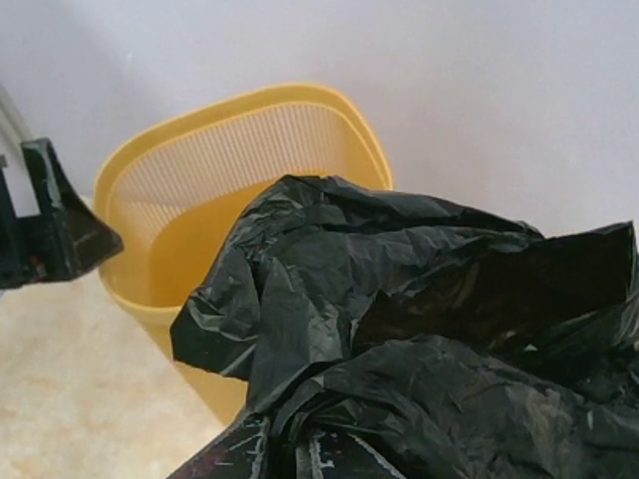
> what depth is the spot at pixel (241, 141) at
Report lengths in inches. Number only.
27.6
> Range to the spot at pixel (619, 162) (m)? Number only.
0.740
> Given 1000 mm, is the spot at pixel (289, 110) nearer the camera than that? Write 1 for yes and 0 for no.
1
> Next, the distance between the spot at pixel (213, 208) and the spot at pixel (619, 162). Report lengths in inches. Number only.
17.2
